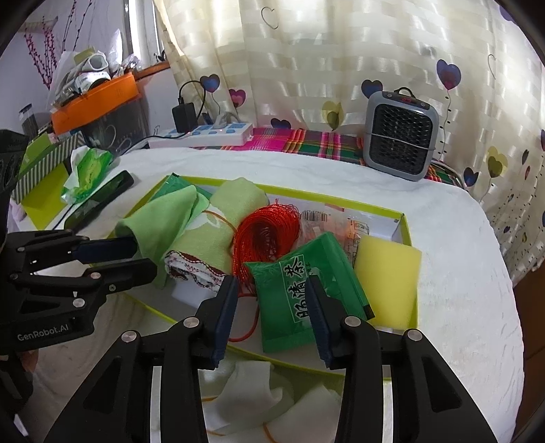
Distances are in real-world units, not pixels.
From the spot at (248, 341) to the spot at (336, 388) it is 0.07 m.
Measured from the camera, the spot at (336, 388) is 0.08 m away.
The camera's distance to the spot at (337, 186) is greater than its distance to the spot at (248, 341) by 0.14 m.
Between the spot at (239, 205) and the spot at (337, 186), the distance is 0.15 m.
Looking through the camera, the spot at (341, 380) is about 0.09 m away.
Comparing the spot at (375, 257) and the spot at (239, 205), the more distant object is the spot at (239, 205).
